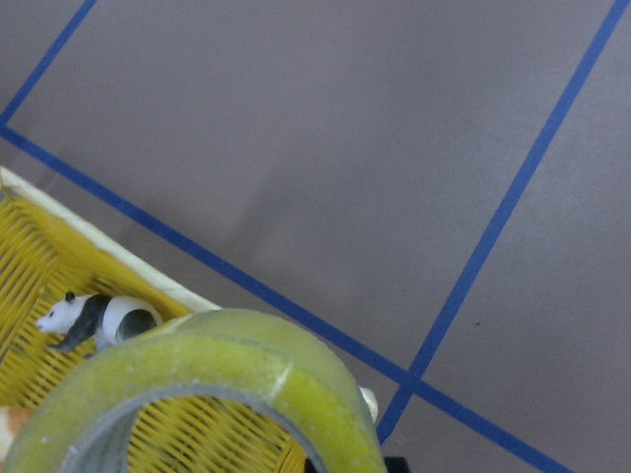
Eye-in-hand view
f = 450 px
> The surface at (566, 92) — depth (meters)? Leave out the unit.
0.356
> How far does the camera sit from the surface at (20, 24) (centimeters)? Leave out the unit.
42.3
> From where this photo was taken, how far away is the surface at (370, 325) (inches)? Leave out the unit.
12.9
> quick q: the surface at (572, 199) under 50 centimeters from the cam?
yes
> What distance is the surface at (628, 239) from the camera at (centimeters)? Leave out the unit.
32.5
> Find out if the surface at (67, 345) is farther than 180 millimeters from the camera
yes
